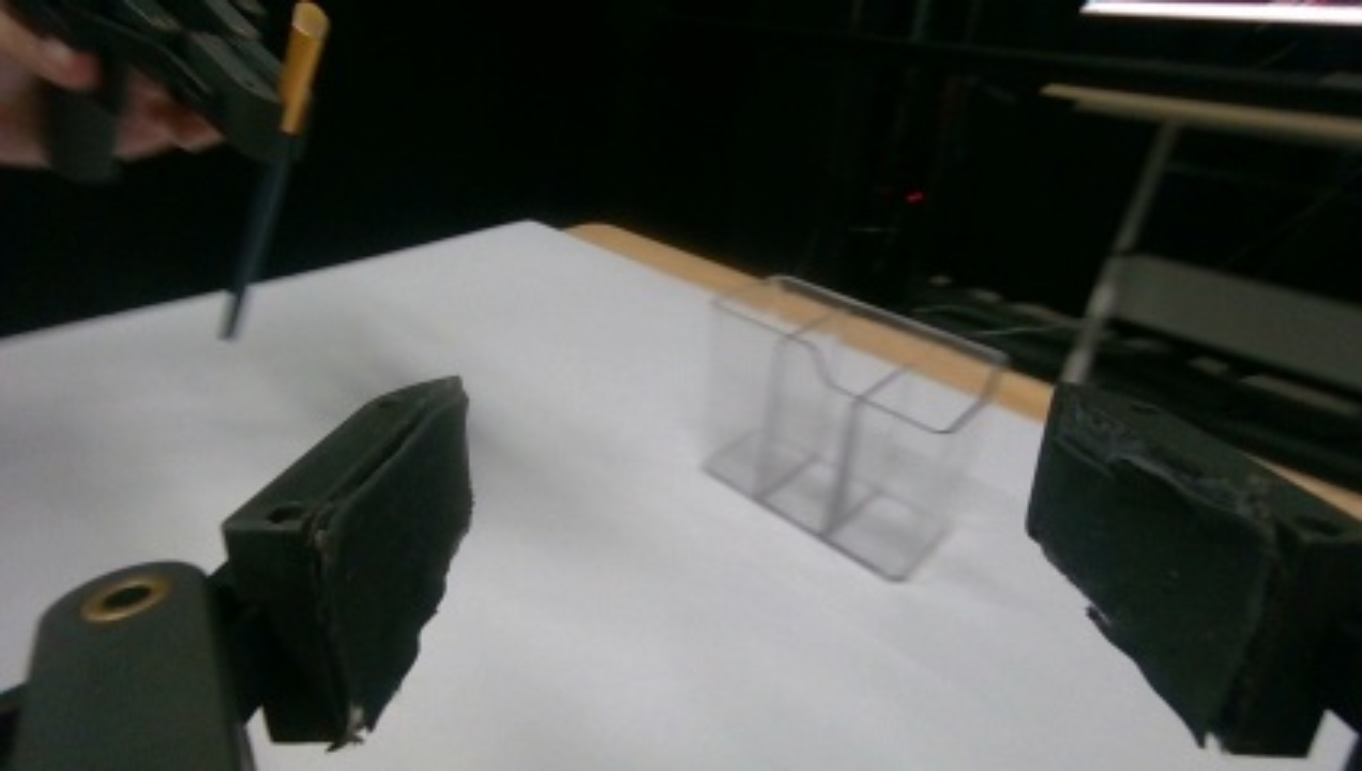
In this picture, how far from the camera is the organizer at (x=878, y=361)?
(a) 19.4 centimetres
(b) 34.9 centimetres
b
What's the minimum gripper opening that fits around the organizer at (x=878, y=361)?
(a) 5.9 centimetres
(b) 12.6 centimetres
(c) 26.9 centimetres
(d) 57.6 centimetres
b
